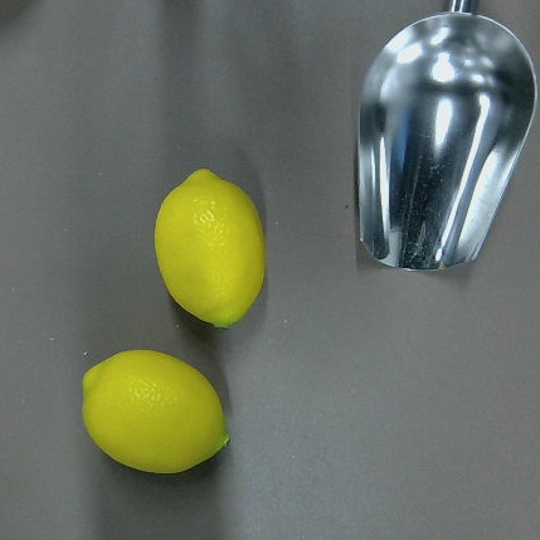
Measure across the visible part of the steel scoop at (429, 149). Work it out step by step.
Physical size: about 14.9 cm
Endpoints: (387, 264), (479, 16)
Size in pixels = sqrt((479 - 387)^2 + (264 - 16)^2) = 265 px
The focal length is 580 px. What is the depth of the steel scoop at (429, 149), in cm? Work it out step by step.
Depth = focal length * physical size / size in pixels = 580 * 14.9 / 265 = 32.6 cm
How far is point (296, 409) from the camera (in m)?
0.377
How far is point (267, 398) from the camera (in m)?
0.378
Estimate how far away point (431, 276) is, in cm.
36.9
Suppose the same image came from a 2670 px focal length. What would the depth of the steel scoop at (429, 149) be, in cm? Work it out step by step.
Depth = focal length * physical size / size in pixels = 2670 * 14.9 / 265 = 150.1 cm
